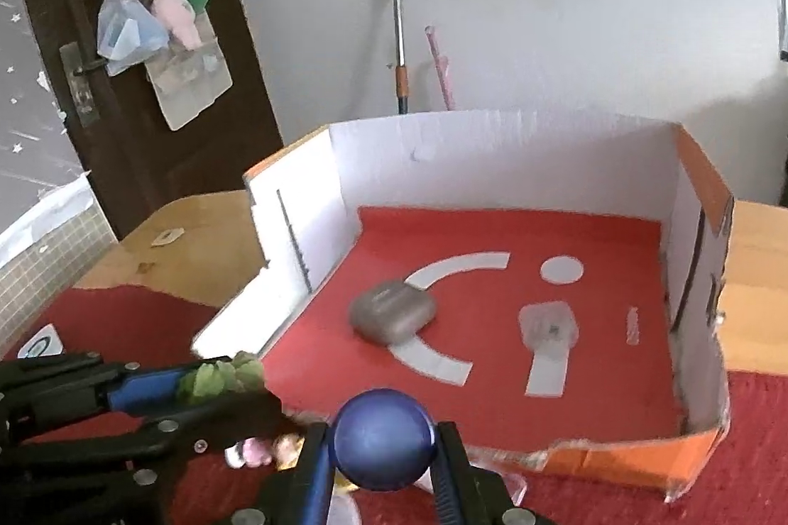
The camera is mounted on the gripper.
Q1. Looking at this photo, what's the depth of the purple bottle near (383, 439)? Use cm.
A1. 10.7 centimetres

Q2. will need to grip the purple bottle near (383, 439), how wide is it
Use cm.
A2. 2.6 centimetres

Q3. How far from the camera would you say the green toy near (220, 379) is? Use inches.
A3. 6.5 inches

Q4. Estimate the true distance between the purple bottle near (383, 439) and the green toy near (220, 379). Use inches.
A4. 3.4 inches

